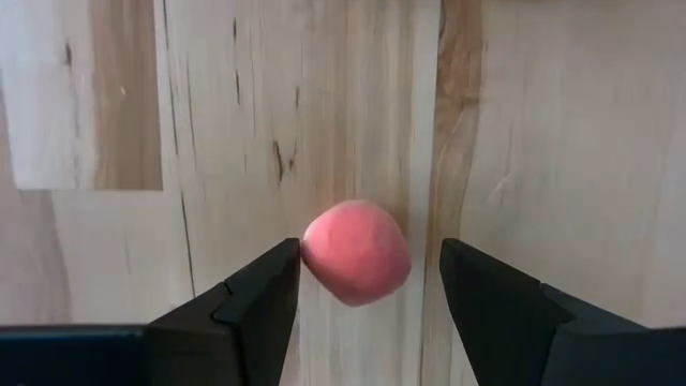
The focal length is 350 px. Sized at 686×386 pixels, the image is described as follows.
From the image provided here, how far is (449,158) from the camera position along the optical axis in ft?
0.398

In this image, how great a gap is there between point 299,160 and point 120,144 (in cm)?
5.7

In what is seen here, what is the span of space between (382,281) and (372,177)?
35 millimetres

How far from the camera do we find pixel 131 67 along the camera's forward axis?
0.107m

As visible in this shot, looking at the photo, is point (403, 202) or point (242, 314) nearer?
point (242, 314)

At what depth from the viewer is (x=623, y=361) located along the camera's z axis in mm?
46

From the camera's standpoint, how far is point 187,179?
11.4 cm

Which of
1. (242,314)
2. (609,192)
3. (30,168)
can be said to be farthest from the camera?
(609,192)

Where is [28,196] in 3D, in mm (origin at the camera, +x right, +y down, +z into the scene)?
(-101, 0, 110)

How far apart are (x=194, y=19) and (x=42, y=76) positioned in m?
0.049

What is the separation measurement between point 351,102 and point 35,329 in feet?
0.321

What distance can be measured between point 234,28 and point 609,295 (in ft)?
0.557

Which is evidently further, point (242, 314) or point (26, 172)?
point (26, 172)

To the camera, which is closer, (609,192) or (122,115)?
(122,115)

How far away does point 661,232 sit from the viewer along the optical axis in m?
0.134

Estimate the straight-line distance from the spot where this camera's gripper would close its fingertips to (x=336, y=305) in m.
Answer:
0.029

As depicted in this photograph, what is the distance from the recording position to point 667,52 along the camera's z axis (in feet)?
0.404

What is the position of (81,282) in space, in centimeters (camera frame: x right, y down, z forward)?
(-8.8, 2.9, 11.5)

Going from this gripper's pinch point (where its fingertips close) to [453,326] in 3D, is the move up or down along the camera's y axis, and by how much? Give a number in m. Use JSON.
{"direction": "down", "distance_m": 0.031}

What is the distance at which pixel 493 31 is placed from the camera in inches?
4.58

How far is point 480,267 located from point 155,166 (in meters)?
0.102

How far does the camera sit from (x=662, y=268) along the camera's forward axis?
5.39 inches

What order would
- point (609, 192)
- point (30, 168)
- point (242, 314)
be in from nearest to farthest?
1. point (242, 314)
2. point (30, 168)
3. point (609, 192)

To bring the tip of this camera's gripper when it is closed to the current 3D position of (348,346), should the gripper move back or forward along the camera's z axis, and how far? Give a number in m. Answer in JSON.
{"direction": "forward", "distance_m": 0.019}

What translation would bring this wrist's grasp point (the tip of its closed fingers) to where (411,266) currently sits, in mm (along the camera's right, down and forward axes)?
(12, 4, 5)

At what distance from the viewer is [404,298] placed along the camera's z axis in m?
0.128

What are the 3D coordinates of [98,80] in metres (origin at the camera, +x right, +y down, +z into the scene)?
(-0.077, -0.036, 0.107)
